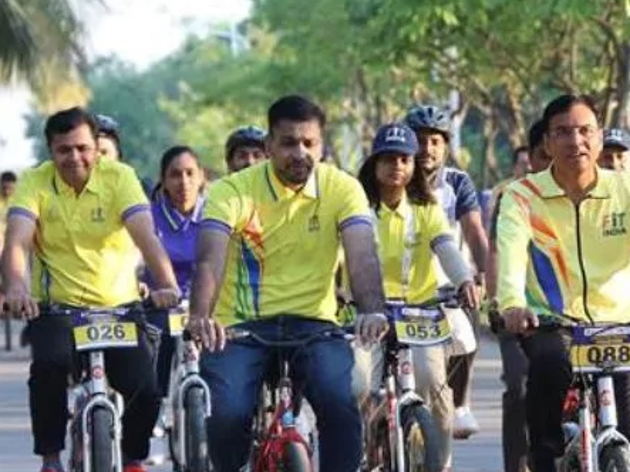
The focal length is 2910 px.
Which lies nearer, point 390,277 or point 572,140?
point 572,140

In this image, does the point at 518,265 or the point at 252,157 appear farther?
the point at 252,157

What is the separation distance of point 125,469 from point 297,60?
147ft

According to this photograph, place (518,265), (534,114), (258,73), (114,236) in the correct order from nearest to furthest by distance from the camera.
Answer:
1. (518,265)
2. (114,236)
3. (534,114)
4. (258,73)

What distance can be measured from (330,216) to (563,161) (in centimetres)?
85

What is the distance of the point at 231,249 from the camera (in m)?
10.3

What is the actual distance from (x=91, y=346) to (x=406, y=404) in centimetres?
126

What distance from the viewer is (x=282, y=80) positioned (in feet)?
202

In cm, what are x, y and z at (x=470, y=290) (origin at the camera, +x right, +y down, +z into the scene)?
(59, 21, 1107)

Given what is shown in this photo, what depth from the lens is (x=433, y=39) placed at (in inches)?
1676

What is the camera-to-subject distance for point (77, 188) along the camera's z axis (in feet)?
40.8

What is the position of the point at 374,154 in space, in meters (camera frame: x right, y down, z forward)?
(0.26, -0.35, 12.62)

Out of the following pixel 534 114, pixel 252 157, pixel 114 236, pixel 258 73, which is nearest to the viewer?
pixel 114 236

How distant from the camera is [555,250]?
10382 mm

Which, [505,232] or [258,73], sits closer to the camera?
[505,232]

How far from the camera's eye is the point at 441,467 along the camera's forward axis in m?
10.9

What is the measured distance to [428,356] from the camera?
12620 millimetres

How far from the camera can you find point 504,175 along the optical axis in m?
59.9

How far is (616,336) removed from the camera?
31.9ft

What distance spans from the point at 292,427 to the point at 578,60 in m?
35.4

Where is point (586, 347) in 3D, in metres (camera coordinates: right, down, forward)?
(0.90, 0.37, 9.67)

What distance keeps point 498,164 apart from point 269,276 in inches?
2264

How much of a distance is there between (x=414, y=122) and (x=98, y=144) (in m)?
1.48
